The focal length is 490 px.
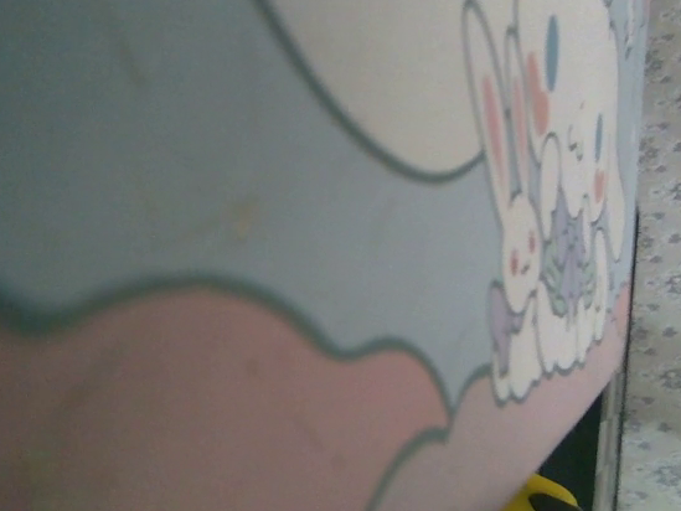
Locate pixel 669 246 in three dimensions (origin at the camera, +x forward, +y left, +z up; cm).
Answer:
(60.7, -41.1, 1.1)

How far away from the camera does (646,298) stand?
61.4 cm

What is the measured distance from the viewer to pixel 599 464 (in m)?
0.39

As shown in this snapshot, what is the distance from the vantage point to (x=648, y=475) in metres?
0.59

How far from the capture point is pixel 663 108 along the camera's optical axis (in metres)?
0.63

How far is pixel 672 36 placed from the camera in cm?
62.9

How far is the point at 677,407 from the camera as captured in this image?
584 mm

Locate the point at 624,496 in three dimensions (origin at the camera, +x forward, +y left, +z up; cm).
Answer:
(60.2, -35.5, -30.2)

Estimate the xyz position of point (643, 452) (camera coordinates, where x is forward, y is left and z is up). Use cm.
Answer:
(59.7, -37.5, -24.4)

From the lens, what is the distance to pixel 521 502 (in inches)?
2.38

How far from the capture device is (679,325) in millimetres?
592

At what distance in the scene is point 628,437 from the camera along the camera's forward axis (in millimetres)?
608
